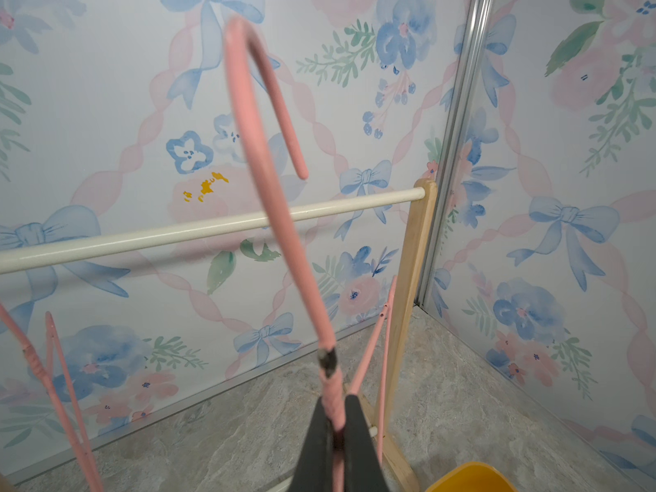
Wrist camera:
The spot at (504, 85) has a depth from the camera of 56.3 cm.
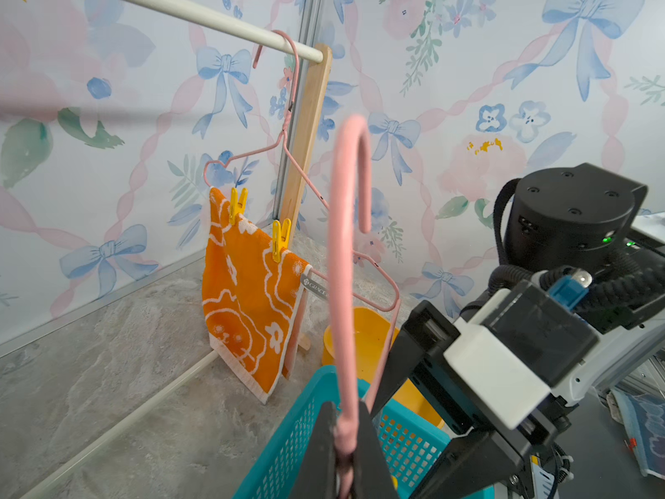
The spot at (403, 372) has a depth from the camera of 17.0 cm.
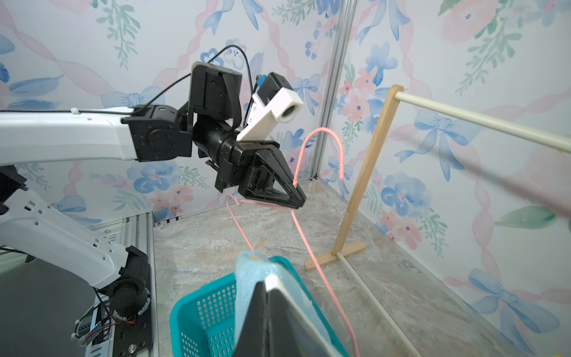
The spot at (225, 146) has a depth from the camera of 24.6 cm.
